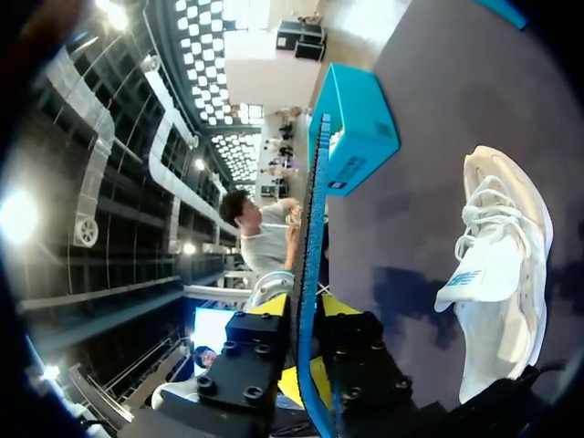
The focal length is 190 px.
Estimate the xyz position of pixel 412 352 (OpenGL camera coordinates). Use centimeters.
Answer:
(22.4, -26.6, -28.5)

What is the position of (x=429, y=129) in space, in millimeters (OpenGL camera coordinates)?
(237, 181, -276)

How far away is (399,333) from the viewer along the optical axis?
1.136ft

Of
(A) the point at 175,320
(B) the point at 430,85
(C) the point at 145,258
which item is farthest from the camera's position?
(A) the point at 175,320

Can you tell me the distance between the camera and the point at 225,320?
1.58 m

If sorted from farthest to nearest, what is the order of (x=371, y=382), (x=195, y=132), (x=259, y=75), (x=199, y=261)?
(x=199, y=261) → (x=195, y=132) → (x=259, y=75) → (x=371, y=382)

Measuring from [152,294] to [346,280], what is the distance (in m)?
6.99

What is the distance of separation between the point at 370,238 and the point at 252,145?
25.854 feet

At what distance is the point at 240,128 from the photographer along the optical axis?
22.707 feet

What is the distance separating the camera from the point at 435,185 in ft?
0.92

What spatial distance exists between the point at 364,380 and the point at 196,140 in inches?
338.69

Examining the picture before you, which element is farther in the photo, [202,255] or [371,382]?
[202,255]

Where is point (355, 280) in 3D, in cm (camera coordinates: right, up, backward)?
(16.9, -18.9, -60.9)

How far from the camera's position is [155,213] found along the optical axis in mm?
5016

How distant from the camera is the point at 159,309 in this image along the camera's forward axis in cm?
474.8

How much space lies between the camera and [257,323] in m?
0.07

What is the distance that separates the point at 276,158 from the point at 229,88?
130.56 inches

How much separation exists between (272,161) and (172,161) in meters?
3.94

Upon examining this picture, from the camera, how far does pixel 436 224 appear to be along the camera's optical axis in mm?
282

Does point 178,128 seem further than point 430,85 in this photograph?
Yes

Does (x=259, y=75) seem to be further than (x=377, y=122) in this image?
Yes

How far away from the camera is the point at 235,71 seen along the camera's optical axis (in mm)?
3829

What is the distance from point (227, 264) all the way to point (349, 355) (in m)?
8.56
